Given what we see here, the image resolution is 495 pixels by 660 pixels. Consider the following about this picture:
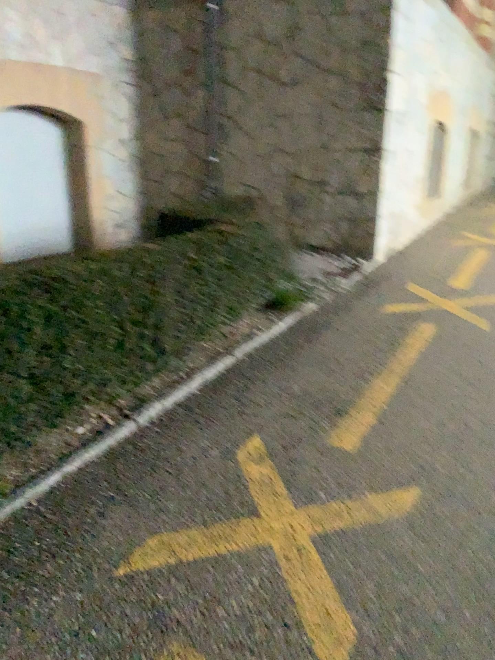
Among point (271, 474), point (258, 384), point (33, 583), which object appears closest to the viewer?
point (33, 583)

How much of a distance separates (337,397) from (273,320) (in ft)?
3.42

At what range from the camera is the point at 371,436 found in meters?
2.68

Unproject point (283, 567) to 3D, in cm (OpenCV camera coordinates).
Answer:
(12, 81, 187)

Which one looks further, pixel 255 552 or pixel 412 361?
pixel 412 361

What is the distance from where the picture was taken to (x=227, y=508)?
2177 millimetres

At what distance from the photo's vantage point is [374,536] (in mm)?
2007

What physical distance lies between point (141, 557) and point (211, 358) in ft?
5.28

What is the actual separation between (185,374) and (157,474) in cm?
86

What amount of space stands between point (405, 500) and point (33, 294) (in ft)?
5.79

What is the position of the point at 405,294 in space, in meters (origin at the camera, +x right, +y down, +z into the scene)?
(1.37, -0.31, 4.72)

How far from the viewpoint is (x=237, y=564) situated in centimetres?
186

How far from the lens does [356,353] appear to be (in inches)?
143

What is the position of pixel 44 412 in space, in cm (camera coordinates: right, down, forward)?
(-86, 35, 231)

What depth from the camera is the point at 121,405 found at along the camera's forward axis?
2.66 m

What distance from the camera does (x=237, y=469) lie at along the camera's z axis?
239 cm

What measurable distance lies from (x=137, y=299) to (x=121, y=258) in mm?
272

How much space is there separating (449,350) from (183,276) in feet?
6.29

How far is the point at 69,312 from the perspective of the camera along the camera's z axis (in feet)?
7.93

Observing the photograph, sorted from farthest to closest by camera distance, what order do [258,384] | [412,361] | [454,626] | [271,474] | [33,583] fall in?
[412,361] → [258,384] → [271,474] → [33,583] → [454,626]

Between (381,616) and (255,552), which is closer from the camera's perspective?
(381,616)

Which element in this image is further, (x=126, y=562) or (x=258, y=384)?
(x=258, y=384)

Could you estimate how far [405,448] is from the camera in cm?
257
